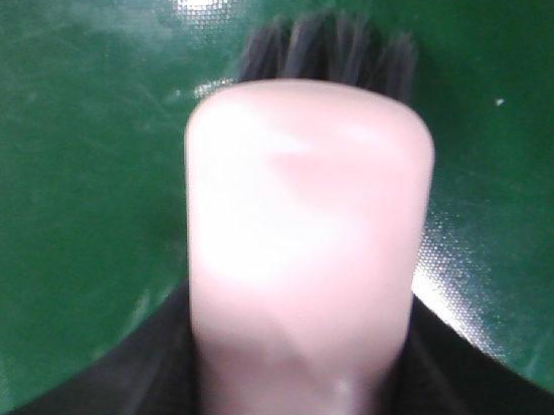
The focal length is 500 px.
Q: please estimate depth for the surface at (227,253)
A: Roughly 9.2 cm
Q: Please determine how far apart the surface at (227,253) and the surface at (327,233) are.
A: Roughly 1.9 cm
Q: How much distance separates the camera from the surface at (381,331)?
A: Roughly 9.5 cm
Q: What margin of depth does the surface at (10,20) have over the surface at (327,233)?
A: Roughly 4.1 cm
